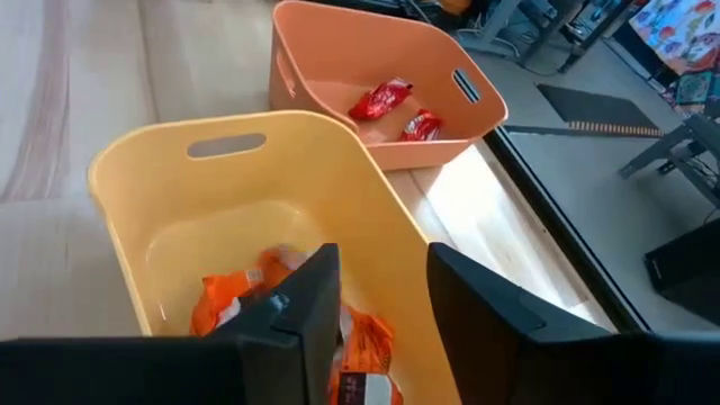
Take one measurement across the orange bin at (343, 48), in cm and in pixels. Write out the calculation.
Actual span ≈ 21.1 cm
Opposite edges: (271, 71), (506, 114)
Span in the image = √((506 - 271)² + (114 - 71)²) = 239 px
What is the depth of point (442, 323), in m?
0.093
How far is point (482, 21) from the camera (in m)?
2.819
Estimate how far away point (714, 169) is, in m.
2.447
